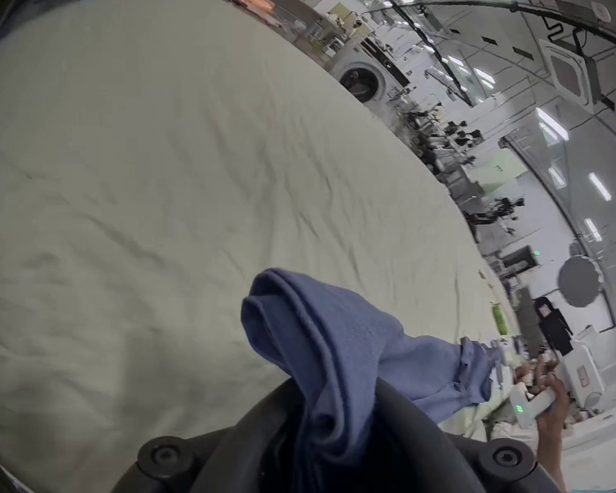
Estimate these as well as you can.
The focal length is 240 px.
| the spot at pixel (192, 429) depth from viewpoint | 11.1 cm. |
| the spot at pixel (239, 61) depth from viewpoint | 35.0 cm. |
| the spot at pixel (443, 151) depth from viewpoint | 432.1 cm. |
| the spot at pixel (190, 142) depth from viewpoint | 20.8 cm. |
| the spot at pixel (177, 291) depth from viewpoint | 14.8 cm. |
